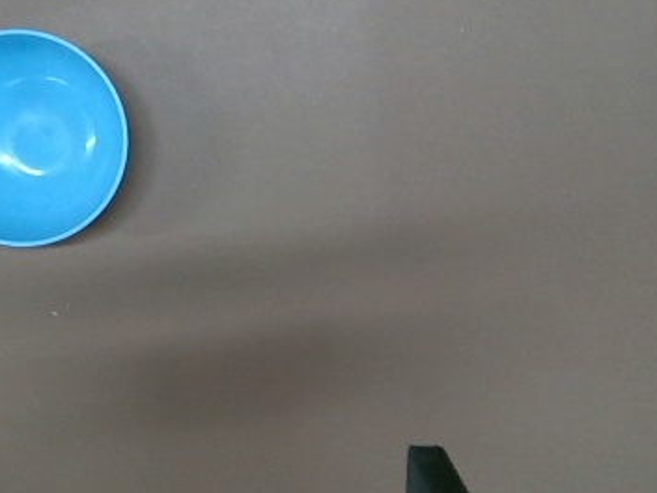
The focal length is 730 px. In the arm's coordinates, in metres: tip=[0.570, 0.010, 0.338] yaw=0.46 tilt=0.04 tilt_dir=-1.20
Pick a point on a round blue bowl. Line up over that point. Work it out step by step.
Round blue bowl: at (21, 137)
Where the gripper would land: (228, 215)
Error right in the image ≈ -0.138 m
Error up in the image ≈ 0.058 m
Image right, in the arm's axes = (cos(yaw), sin(yaw)) = (cos(0.46), sin(0.46)) = (0.896, 0.444)
Image up, in the arm's axes = (-sin(yaw), cos(yaw)) = (-0.444, 0.896)
Move = error right · image right + error up · image up = -0.138 · (0.896, 0.444) + 0.058 · (-0.444, 0.896) = (-0.149, -0.009) m
New position = tip + move = (0.570, 0.010) + (-0.149, -0.009) = (0.421, 0.001) m
Length of the move = √((-0.149)² + (-0.009)²) = 0.149 m
Already lined up (within 0.02 m)? 0.149 ≥ 0.02, so no
